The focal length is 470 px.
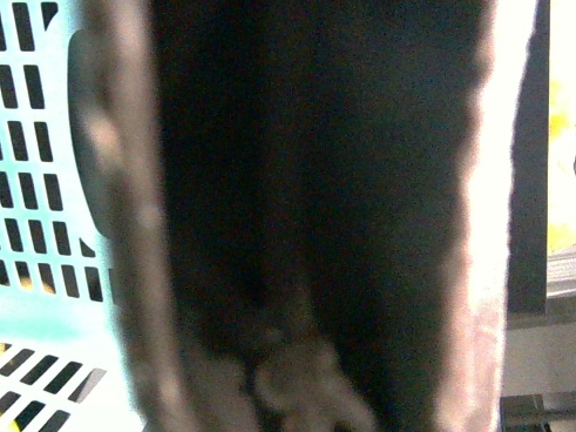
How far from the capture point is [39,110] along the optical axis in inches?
9.61

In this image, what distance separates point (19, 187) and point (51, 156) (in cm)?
2.9

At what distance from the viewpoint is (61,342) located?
10.53 inches

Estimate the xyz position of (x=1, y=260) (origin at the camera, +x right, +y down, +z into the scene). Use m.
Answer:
(-0.174, 0.027, 0.273)

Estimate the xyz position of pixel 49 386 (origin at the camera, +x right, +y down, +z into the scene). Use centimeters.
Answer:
(-12.7, 9.1, 24.0)

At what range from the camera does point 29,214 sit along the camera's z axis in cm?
26.0

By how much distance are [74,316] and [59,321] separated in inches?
0.54

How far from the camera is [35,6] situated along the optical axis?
0.226 meters

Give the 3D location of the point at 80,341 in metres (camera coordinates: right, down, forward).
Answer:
(-0.121, 0.073, 0.265)

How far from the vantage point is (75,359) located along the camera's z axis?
25.4 centimetres

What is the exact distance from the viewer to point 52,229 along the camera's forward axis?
0.261m

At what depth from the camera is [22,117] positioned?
9.61 inches

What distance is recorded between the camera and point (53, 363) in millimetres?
246

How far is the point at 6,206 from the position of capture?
261mm
